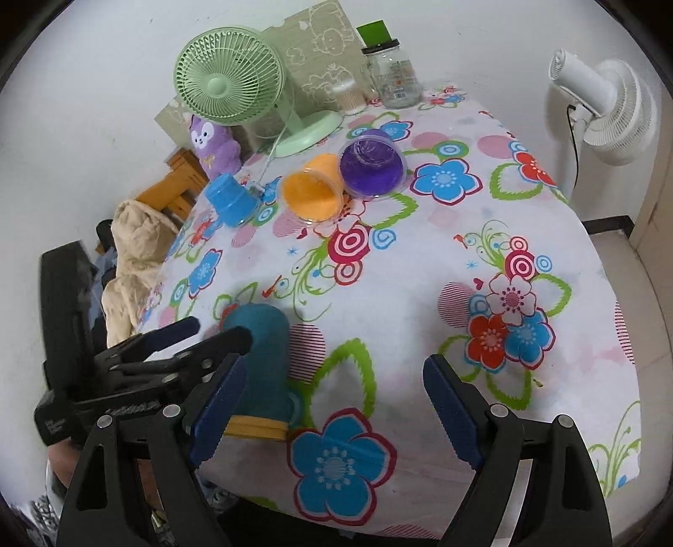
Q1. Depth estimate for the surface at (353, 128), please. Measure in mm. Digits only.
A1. 428

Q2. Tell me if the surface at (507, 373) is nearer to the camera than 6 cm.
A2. No

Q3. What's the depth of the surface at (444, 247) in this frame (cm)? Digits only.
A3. 21

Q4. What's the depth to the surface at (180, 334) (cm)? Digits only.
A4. 21

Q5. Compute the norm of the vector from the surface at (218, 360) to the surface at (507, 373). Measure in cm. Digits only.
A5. 18

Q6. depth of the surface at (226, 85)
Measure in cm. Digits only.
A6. 31

